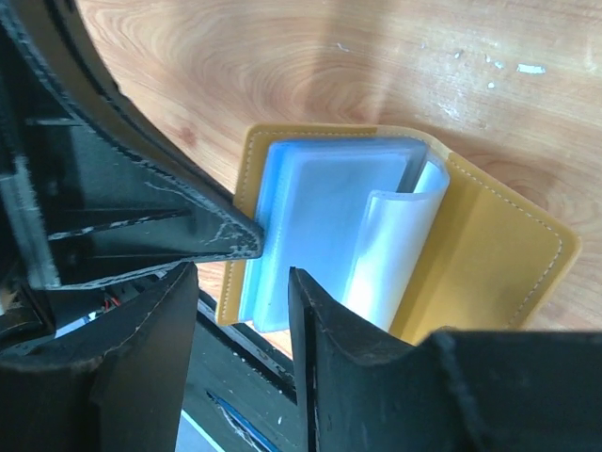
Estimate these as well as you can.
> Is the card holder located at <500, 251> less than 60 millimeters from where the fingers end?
no
